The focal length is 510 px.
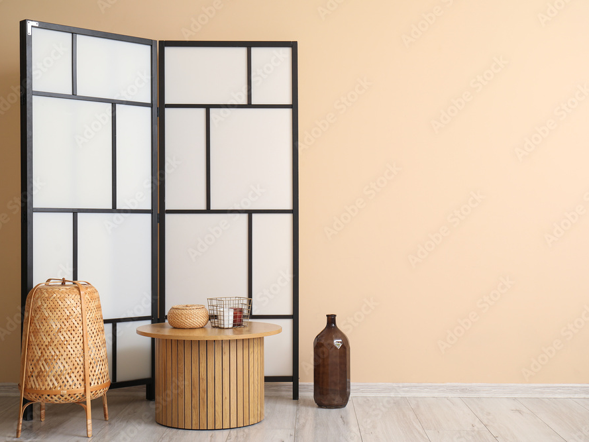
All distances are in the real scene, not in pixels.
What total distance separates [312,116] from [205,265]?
1.21 metres

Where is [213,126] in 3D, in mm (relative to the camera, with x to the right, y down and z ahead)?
(-514, -598, 3192)

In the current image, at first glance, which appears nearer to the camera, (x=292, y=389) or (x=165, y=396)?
(x=165, y=396)

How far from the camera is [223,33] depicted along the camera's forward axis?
3.40 metres

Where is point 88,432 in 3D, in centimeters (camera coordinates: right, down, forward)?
(-102, 105, 250)

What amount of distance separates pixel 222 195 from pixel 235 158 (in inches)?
10.0

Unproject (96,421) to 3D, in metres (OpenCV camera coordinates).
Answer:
(-1.08, 1.09, 2.74)

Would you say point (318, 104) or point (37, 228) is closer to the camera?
point (37, 228)

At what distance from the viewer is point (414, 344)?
3.34 metres

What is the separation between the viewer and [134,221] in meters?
3.09

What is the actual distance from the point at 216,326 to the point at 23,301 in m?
1.08

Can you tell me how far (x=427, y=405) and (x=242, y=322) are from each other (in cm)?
125

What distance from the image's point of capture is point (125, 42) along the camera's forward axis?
3.09 metres

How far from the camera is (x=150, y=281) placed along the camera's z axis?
3134 millimetres

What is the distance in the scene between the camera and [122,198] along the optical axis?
305 cm

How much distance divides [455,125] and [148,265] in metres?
2.19

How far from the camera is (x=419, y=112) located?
339 centimetres

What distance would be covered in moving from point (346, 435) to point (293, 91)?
79.7 inches

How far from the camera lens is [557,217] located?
11.1 ft

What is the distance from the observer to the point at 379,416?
9.38ft

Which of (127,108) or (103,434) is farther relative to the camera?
(127,108)
